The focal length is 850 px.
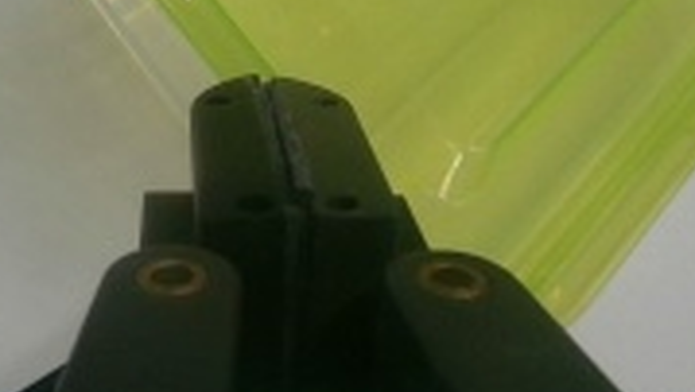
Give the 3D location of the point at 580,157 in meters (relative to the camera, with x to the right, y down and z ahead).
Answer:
(0.051, -0.009, 0.202)

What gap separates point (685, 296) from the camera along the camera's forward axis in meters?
0.209

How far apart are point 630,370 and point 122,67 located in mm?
127

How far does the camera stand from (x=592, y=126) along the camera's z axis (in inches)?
8.10

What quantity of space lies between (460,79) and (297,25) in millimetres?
40

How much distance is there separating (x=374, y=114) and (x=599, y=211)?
59 millimetres

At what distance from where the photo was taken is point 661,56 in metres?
0.225

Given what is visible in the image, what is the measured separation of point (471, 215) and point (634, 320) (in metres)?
0.045

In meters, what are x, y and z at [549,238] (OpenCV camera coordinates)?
(0.043, 0.009, 0.193)

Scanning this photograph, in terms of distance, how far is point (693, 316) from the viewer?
0.208 m

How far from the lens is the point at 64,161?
142 millimetres

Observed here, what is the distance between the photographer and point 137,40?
153 millimetres

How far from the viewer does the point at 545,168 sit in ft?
0.646

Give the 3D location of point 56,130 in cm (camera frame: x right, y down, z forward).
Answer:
(-5.2, -1.2, 14.3)

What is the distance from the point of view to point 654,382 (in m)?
0.199

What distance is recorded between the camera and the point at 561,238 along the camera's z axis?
194 millimetres
